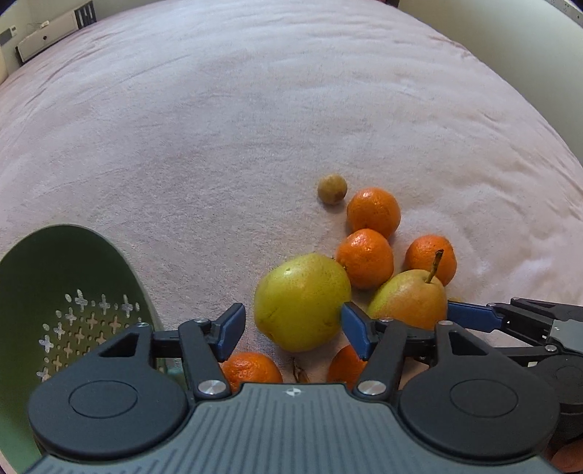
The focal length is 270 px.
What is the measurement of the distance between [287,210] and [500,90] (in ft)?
2.348

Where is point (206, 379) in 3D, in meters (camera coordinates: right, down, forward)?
(-0.024, 0.037, 0.065)

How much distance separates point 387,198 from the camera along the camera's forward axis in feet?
0.700

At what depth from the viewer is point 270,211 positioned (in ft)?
0.790

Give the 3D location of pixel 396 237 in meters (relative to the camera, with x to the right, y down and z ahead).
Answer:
(0.095, -0.006, 0.236)

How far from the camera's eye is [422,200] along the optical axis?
0.258 meters

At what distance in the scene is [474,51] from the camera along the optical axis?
1093 mm

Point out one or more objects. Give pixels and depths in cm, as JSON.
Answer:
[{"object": "green pear", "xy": [302, 301], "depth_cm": 15.5}]

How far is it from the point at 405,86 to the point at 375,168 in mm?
235

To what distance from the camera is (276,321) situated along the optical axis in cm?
15.9

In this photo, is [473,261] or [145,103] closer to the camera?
[473,261]

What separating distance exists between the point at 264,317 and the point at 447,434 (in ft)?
0.435

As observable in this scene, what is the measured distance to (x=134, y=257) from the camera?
21.3cm

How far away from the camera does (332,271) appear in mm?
164

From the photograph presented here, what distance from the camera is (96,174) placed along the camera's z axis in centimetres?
25.4

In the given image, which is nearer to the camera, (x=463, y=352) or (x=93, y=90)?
(x=463, y=352)

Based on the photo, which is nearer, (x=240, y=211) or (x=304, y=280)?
(x=304, y=280)

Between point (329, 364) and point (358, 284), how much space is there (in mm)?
64
